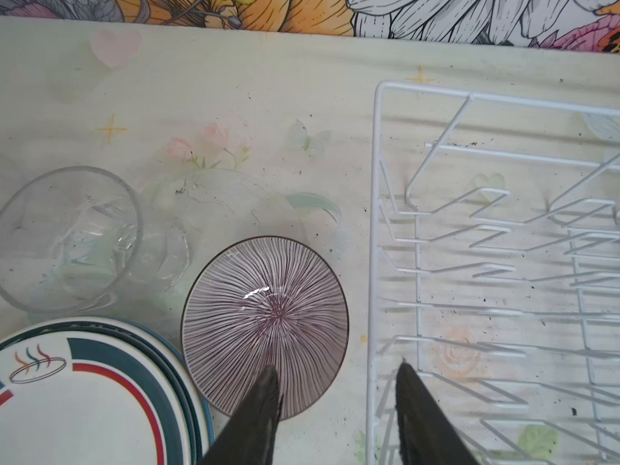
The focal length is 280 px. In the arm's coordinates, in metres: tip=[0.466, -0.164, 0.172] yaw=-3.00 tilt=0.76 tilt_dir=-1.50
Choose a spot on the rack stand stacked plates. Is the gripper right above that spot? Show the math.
Rack stand stacked plates: at (60, 414)
Spot straight below the gripper: (325, 348)
Offset right in the image: about -0.187 m
Offset up in the image: about -0.041 m
Image right, in the arm's axes = (cos(yaw), sin(yaw)) = (cos(-3.00), sin(-3.00)) = (-0.990, -0.141)
Image up, in the arm's axes = (-sin(yaw), cos(yaw)) = (0.141, -0.990)
Move = offset right * image right + offset up * image up = -0.187 * (-0.990, -0.141) + (-0.041) * (0.141, -0.990) = (0.179, 0.067) m
Goal = tip + move = (0.466, -0.164) + (0.179, 0.067) = (0.645, -0.097) m
Distance to move = sqrt(0.179^2 + 0.067^2) = 0.191 m
Lined up (within 0.02 m)? 0.191 >= 0.02, so no
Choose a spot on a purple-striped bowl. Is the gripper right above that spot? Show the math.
Purple-striped bowl: at (265, 311)
Spot straight below the gripper: (325, 348)
Offset right in the image: about -0.044 m
Offset up in the image: about 0.023 m
Image right, in the arm's axes = (cos(yaw), sin(yaw)) = (cos(-3.00), sin(-3.00)) = (-0.990, -0.141)
Image up, in the arm's axes = (-sin(yaw), cos(yaw)) = (0.141, -0.990)
Move = offset right * image right + offset up * image up = -0.044 * (-0.990, -0.141) + 0.023 * (0.141, -0.990) = (0.047, -0.017) m
Goal = tip + move = (0.466, -0.164) + (0.047, -0.017) = (0.513, -0.181) m
Distance to move = sqrt(0.047^2 + (-0.017)^2) = 0.050 m
Lined up (within 0.02 m)? 0.050 >= 0.02, so no
